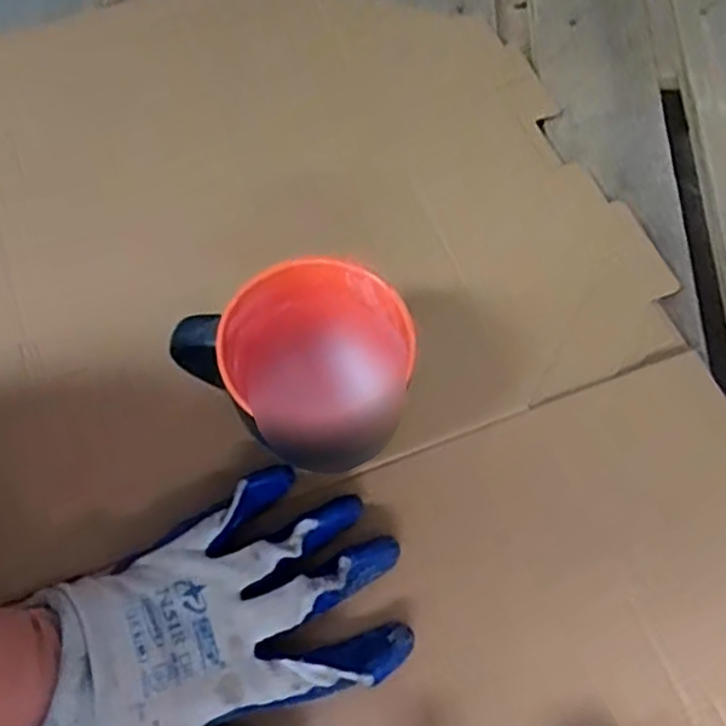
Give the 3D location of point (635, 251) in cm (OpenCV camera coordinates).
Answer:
(18.0, -7.4, 47.1)

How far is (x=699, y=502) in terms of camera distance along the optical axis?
39.8cm

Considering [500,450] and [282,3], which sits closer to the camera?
[500,450]

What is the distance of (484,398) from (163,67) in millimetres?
370

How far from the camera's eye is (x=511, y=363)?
16.65 inches

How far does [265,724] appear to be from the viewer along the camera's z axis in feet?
1.110

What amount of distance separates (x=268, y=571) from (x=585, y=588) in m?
0.166

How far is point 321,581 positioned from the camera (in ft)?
1.140

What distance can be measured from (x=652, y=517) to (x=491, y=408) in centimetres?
10.5

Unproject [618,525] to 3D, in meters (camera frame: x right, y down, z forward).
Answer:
(0.140, 0.089, 0.389)

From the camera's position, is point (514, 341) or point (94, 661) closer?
point (94, 661)

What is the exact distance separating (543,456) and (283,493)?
0.482ft

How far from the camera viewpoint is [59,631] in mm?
325

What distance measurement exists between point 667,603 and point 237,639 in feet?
0.727

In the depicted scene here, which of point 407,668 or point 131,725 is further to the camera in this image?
point 407,668

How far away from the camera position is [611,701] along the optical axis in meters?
0.350

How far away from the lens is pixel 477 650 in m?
0.362

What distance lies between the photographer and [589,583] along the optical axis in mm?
376

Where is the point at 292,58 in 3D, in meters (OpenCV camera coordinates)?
(-0.060, -0.257, 0.603)

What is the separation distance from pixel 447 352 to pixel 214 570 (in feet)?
0.573

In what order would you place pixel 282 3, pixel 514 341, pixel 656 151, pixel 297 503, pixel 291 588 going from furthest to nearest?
pixel 282 3, pixel 656 151, pixel 514 341, pixel 297 503, pixel 291 588

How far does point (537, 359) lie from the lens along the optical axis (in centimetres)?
42.7

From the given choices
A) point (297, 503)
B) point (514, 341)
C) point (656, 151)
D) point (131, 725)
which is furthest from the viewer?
point (656, 151)
